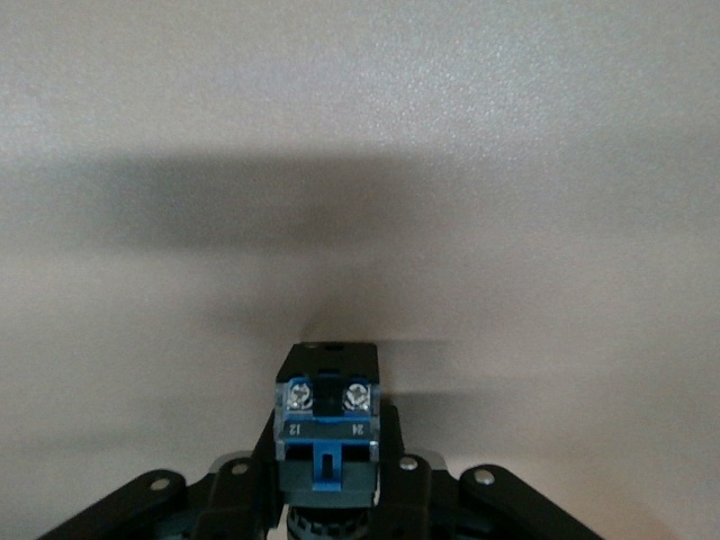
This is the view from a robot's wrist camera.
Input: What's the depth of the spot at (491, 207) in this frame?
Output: Around 5.3 inches.
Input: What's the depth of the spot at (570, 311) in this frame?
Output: Around 5.7 inches.
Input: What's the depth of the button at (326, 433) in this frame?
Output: Around 4.6 inches.
